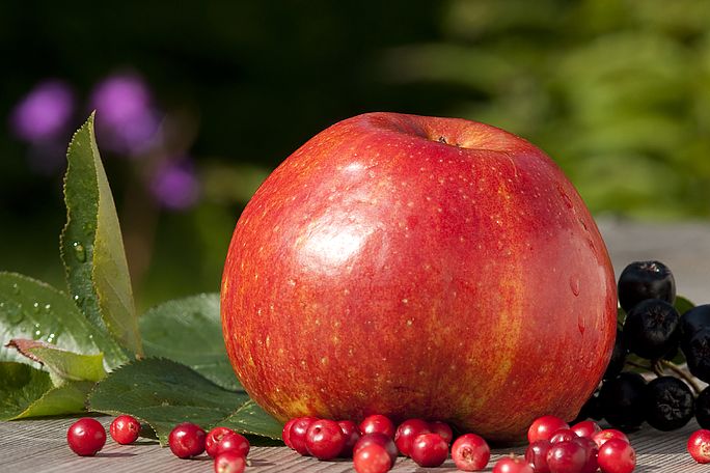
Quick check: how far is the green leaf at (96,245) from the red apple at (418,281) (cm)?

Around 7 cm.

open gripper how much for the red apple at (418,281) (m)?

Around 0.08 m.

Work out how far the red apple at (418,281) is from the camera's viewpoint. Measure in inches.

Around 16 in.

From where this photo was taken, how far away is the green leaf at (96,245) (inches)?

Around 17 in.

